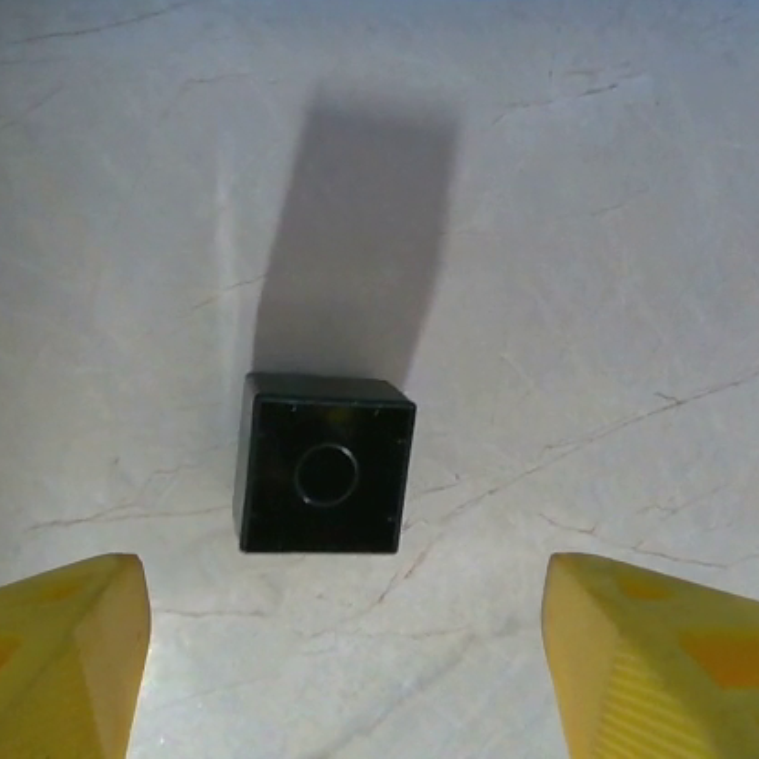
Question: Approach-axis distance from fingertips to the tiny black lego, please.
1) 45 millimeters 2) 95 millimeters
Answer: 1

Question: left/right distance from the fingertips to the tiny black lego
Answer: Left by 3 millimeters.

